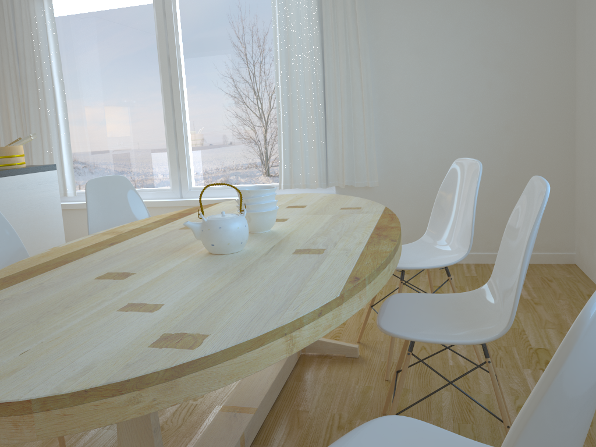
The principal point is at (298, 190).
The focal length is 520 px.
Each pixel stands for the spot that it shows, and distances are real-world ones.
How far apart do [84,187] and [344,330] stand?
3.05m

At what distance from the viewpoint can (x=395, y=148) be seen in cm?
388

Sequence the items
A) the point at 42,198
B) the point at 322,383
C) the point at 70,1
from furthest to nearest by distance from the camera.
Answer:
1. the point at 70,1
2. the point at 42,198
3. the point at 322,383

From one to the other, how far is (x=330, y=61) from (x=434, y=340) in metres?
2.77

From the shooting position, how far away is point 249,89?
13.8ft

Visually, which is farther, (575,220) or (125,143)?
(125,143)

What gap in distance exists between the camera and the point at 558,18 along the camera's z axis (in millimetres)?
3494

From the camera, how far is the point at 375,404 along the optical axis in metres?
2.00

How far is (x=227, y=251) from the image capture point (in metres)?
1.53

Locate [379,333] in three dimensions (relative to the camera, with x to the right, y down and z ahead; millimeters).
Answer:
(423, 741, 2684)

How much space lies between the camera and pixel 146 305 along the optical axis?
1.12 meters

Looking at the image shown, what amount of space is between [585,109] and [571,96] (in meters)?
0.26

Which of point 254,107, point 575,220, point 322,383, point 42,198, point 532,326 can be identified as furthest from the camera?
point 254,107

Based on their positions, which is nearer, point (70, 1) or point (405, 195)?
point (405, 195)

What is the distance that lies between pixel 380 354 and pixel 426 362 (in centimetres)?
22

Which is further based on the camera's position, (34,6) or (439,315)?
(34,6)

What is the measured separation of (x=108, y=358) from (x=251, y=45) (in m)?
3.59

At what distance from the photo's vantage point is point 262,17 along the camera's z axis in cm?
409

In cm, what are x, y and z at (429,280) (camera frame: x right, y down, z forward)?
(65, 44, 255)

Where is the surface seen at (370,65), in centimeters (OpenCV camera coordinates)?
(54, -94, 384)

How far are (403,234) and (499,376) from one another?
6.07 ft

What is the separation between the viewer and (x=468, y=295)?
5.85 ft

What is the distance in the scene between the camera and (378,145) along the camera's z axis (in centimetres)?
391
